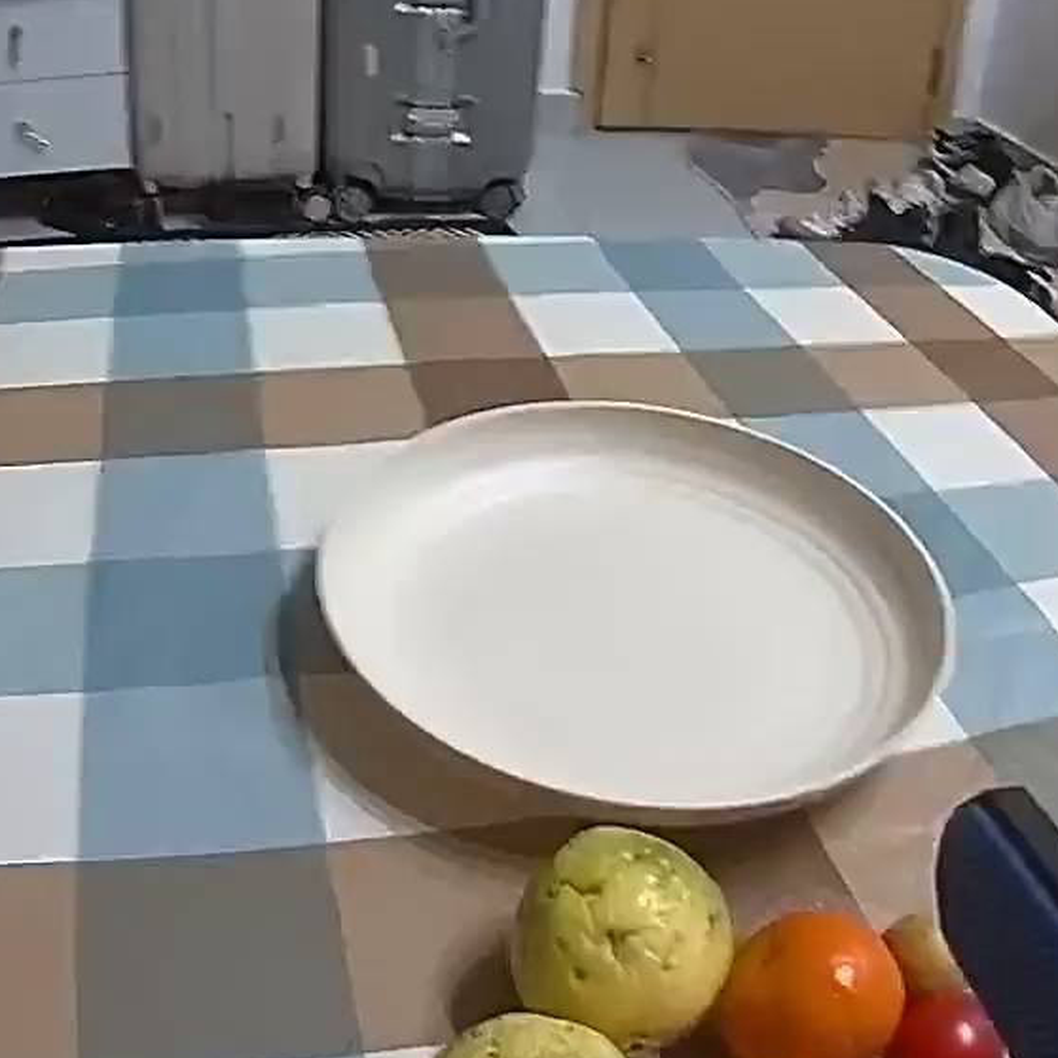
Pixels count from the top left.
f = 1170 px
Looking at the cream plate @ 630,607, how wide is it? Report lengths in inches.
8 inches
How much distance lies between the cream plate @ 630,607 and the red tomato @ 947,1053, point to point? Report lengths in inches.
7 inches
